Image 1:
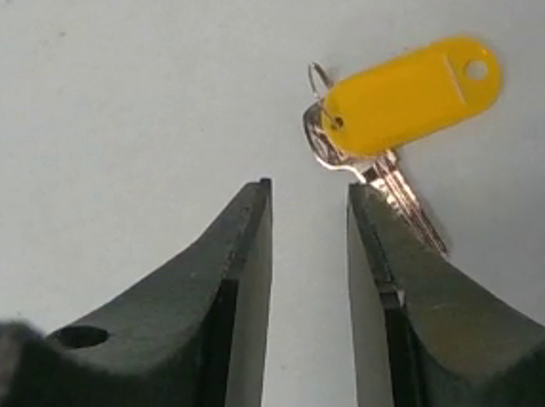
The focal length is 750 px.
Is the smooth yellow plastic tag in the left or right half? right
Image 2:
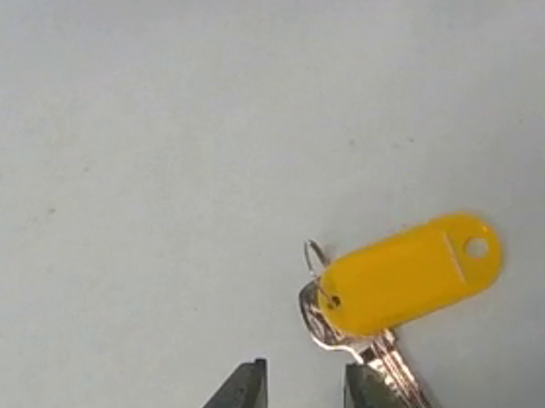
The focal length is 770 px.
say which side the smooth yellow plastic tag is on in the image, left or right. right
